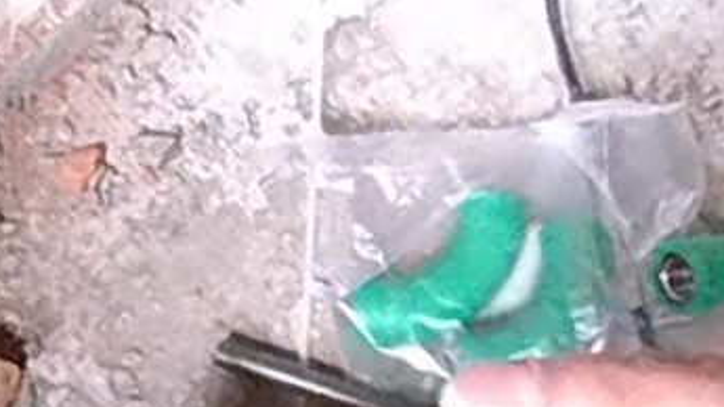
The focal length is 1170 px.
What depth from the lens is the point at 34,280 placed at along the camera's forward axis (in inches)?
24.45

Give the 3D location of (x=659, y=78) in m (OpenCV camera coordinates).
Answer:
(0.167, -0.070, 0.657)

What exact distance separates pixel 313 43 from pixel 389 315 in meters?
0.17

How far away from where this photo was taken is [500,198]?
602 millimetres

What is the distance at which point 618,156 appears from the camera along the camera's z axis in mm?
596

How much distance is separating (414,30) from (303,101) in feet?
0.25

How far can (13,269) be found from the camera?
0.62 meters

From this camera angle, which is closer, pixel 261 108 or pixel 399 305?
pixel 399 305

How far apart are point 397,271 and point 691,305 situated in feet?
0.49

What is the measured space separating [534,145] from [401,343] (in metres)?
0.12

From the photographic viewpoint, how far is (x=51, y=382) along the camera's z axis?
0.61 metres

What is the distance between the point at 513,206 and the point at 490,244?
25 mm

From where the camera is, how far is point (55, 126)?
0.64m

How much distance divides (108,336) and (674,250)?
295 millimetres

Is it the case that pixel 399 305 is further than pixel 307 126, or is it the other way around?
pixel 307 126

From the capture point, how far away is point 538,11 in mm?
661

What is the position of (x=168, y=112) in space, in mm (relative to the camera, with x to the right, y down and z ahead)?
(-107, -51, 645)

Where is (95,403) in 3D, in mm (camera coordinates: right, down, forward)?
(-138, 103, 605)

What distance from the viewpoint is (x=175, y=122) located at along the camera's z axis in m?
0.64

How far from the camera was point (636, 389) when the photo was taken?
8.21 inches
